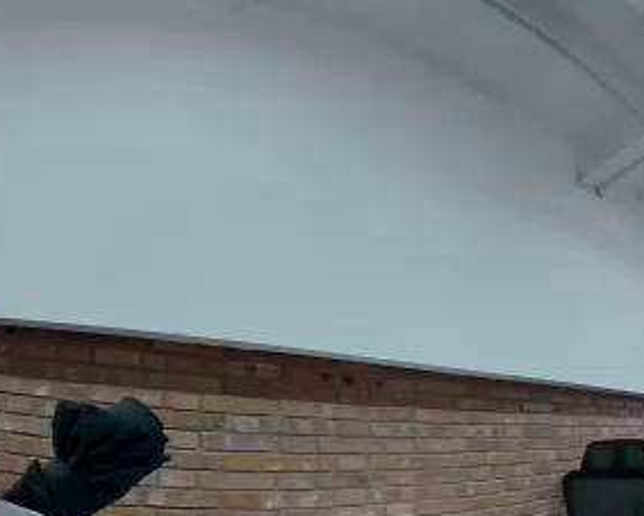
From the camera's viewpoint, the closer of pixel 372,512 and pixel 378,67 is pixel 372,512.
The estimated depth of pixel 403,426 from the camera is 1.09 m.
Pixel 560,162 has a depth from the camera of 1.85 m.
